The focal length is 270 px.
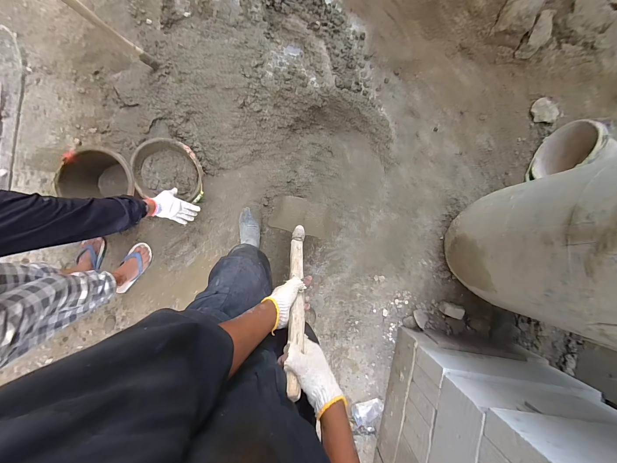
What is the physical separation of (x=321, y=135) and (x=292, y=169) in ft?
0.69

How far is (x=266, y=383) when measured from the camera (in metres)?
0.46

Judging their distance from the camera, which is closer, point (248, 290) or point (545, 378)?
point (248, 290)

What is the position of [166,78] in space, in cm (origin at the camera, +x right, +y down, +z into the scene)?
(-64.1, -69.0, 119.4)

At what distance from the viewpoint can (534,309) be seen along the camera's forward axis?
762 mm

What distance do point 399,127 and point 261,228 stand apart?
851 mm

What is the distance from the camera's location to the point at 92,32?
1.24 m

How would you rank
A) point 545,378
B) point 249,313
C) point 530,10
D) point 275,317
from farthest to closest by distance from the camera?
1. point 530,10
2. point 545,378
3. point 275,317
4. point 249,313

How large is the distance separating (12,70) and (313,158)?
1428 millimetres

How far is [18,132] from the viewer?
1.21 m

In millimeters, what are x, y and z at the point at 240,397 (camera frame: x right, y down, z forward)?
(-96, 236, 377)

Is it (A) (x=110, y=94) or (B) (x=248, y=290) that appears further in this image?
(A) (x=110, y=94)

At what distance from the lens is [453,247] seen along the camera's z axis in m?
1.08

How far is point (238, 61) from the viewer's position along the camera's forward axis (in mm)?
1146

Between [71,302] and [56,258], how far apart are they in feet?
1.79

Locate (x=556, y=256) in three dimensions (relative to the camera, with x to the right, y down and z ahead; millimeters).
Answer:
(602, 60, 645)

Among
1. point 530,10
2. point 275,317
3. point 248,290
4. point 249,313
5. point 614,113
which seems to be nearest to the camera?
point 249,313

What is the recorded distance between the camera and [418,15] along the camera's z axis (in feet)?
4.33

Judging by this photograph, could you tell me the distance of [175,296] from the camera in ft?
4.10

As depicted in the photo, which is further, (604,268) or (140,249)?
(140,249)

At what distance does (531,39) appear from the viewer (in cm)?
126.1

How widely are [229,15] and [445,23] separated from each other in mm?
1059

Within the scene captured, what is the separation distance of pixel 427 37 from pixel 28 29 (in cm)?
190.3
